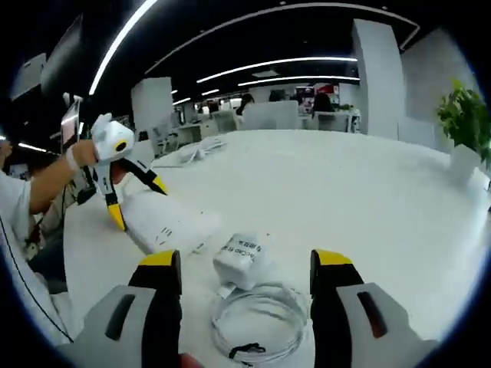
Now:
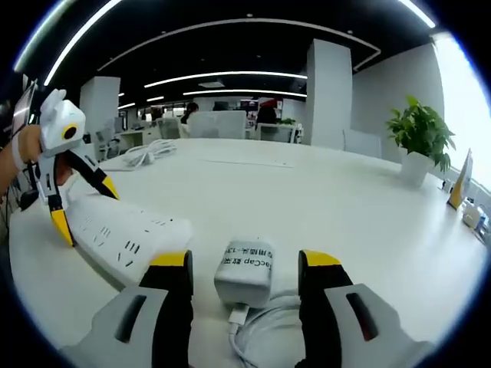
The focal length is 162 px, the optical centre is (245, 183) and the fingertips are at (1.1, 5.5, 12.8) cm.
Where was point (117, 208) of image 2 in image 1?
[163, 203]
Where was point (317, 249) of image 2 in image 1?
[332, 249]
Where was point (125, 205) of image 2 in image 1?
[170, 200]
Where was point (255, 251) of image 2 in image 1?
[247, 243]
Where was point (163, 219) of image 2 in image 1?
[196, 212]
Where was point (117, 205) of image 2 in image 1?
[164, 200]
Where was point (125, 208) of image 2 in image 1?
[169, 203]
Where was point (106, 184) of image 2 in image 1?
[156, 182]
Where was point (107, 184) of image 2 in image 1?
[157, 182]
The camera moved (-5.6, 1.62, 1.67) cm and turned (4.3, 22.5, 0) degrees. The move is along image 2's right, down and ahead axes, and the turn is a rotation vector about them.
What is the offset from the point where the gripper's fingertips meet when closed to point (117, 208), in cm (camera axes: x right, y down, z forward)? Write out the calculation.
Same point in image 1: (163, 203)
Lens distortion: too large to triangulate
Estimated depth ≈ 15.0 cm
Right of the camera ≈ -15.5 cm
Down from the camera ≈ 3.1 cm
From the fingertips = (right, down, depth) − fingertips = (-15.5, 3.1, 15.0) − (1.1, 5.5, 12.8) = (-16.6, -2.4, 2.2) cm
Between the fingers? no
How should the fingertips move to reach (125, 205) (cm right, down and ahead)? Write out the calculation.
Same point in image 1: (170, 200)
Lens distortion: too large to triangulate
Estimated depth ≈ 16.3 cm
Right of the camera ≈ -15.2 cm
Down from the camera ≈ 2.9 cm
From the fingertips = (right, down, depth) − fingertips = (-15.2, 2.9, 16.3) − (1.1, 5.5, 12.8) = (-16.3, -2.6, 3.5) cm
Between the fingers? no
